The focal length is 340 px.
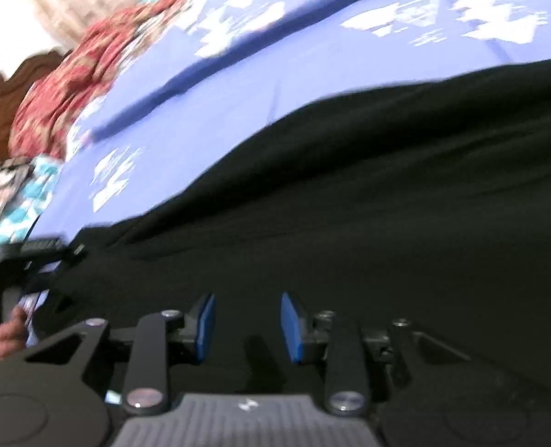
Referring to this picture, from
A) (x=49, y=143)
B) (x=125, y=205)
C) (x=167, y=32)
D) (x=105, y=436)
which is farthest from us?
(x=49, y=143)

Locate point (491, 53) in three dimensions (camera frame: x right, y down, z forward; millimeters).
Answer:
(192, -146, 229)

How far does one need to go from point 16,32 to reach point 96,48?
2.517 feet

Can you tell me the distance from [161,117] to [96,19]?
3.877ft

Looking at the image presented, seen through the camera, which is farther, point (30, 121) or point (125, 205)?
point (30, 121)

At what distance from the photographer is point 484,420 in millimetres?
46

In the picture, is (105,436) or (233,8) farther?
(233,8)

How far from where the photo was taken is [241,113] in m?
0.428

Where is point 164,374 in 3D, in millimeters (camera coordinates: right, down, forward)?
(-22, 32, 64)

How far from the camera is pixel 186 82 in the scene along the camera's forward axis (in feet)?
2.047

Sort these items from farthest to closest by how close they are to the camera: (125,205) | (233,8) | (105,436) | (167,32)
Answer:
(167,32) > (233,8) > (125,205) > (105,436)

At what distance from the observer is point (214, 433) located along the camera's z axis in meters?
0.048

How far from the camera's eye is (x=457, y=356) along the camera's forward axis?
0.072 meters

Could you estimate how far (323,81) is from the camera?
0.361 meters

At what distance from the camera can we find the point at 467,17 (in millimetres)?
279

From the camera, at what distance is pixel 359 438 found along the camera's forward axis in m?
0.047

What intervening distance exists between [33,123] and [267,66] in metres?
0.909

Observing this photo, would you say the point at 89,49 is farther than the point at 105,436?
Yes

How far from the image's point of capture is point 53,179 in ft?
2.787

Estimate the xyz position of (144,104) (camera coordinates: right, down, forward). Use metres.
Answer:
(-0.284, -0.262, 0.684)

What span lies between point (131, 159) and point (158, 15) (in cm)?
53.3

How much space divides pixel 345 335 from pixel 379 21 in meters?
0.427

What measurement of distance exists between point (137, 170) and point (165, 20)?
0.464m
